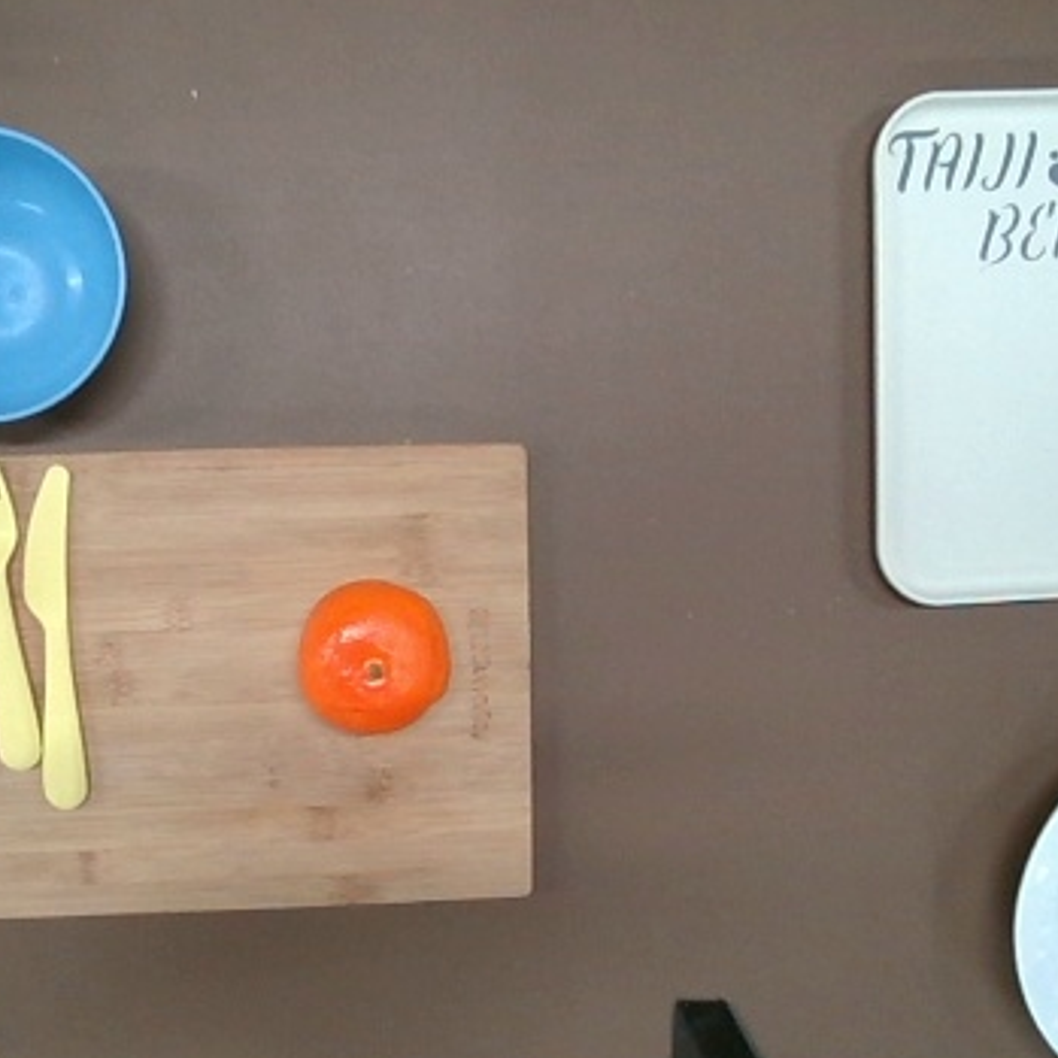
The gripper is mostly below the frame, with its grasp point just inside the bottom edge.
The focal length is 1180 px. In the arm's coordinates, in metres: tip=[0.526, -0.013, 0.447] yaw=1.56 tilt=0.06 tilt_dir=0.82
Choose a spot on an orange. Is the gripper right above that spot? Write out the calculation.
Orange: pixel (377, 662)
Going straight down, the gripper lands at: (346, 610)
Gap right in the picture ≈ 0.014 m
Gap up in the picture ≈ -0.023 m
Picture right, in the arm's axes = (cos(yaw), sin(yaw)) = (cos(1.56), sin(1.56)) = (0.011, 1.000)
Picture up, in the arm's axes = (-sin(yaw), cos(yaw)) = (-1.000, 0.011)
Move = gap right * picture right + gap up * picture up = 0.014 * (0.011, 1.000) + (-0.023) * (-1.000, 0.011) = (0.023, 0.014) m
Target = tip + move = (0.526, -0.013) + (0.023, 0.014) = (0.549, 0.001) m
Distance to move = sqrt(0.023^2 + 0.014^2) = 0.027 m
Lined up (within 0.02 m)? 0.027 >= 0.02, so no
